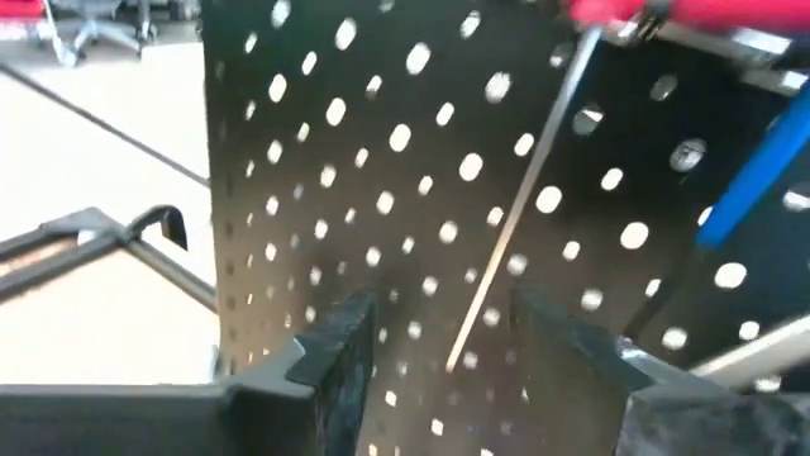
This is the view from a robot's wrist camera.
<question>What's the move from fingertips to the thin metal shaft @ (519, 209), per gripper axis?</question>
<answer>right: 0.024 m, then up: 0.018 m, then forward: 0.024 m</answer>
